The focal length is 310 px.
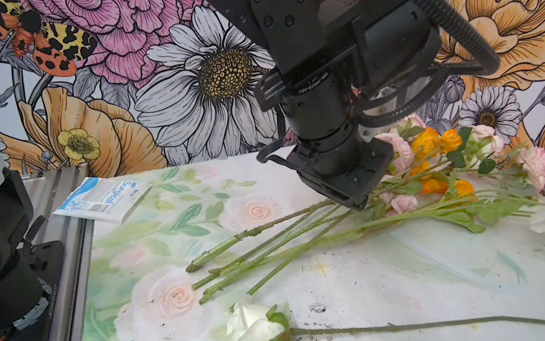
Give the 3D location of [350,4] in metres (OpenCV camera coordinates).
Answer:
(0.057, -0.109, 0.242)

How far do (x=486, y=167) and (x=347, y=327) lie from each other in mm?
376

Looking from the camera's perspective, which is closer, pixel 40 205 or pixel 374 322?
pixel 374 322

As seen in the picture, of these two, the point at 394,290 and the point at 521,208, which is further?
the point at 521,208

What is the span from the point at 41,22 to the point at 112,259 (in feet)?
1.133

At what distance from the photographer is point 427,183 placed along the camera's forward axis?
0.489m

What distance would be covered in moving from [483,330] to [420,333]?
0.071 m

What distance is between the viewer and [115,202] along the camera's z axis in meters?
0.489

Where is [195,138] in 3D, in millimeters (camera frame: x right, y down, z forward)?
(-155, -55, 651)

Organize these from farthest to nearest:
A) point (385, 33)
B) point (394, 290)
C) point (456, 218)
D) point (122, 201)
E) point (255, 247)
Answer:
point (122, 201) > point (456, 218) > point (255, 247) > point (394, 290) > point (385, 33)

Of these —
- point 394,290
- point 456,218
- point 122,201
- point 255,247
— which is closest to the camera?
point 394,290

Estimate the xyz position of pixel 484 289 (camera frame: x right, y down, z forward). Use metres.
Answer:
(0.257, 0.135, 0.347)

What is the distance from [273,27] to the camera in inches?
8.41

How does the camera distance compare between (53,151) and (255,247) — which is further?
(53,151)

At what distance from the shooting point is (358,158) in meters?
0.313

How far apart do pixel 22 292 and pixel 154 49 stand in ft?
1.310

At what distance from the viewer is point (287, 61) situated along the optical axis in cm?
22.5

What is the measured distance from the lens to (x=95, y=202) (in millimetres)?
488

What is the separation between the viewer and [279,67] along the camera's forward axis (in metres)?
0.227

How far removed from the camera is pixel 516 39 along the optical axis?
1.864ft

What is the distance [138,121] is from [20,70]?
171 millimetres

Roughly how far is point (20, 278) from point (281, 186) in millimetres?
360

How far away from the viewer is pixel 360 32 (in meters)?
0.243
